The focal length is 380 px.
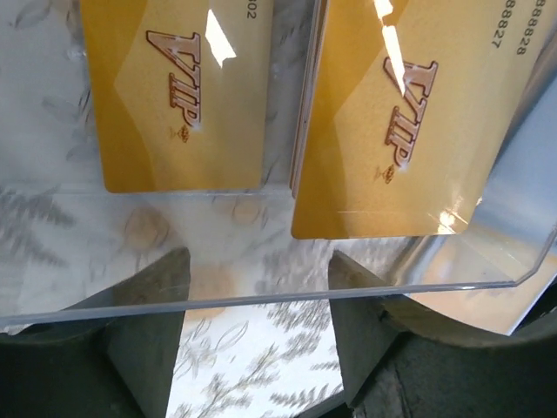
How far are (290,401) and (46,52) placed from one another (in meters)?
0.206

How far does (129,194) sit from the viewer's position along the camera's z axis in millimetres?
132

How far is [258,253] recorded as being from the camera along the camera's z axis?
0.524 feet

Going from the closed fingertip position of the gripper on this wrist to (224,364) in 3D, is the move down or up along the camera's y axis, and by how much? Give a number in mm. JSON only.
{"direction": "down", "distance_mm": 58}

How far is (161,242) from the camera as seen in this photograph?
144 millimetres

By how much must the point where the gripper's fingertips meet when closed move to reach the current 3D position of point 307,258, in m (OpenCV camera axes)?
(0.022, 0.002, 0.019)

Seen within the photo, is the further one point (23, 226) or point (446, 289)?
point (446, 289)

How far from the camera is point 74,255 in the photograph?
0.448ft

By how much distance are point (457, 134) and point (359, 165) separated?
0.099 feet

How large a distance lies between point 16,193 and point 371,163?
11.5 cm

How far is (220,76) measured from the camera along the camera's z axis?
113mm

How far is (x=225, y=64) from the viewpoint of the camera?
0.367 ft

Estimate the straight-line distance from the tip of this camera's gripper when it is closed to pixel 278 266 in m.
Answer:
0.020

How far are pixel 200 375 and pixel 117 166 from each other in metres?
0.120

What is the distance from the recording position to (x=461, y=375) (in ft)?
0.167

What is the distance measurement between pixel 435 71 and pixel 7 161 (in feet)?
0.429

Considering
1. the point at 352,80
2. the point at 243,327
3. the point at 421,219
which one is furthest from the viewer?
the point at 243,327

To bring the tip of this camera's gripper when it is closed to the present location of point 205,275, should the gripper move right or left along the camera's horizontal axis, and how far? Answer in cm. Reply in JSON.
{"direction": "left", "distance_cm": 2.2}

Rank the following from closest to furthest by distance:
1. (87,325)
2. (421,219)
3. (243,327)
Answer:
(87,325), (421,219), (243,327)

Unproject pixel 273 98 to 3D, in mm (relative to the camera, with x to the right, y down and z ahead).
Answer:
(-2, -38, 130)

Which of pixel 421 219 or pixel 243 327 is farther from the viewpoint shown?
pixel 243 327

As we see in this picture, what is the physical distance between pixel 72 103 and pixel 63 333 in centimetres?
7.8

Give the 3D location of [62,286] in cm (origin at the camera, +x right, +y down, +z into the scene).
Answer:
(-8.4, 3.0, 14.1)

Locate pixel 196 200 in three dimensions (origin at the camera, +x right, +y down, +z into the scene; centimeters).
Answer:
(-3.1, -0.3, 14.0)

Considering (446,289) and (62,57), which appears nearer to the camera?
(62,57)

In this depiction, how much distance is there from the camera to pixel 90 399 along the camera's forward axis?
0.064 metres

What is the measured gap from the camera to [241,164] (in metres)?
0.130
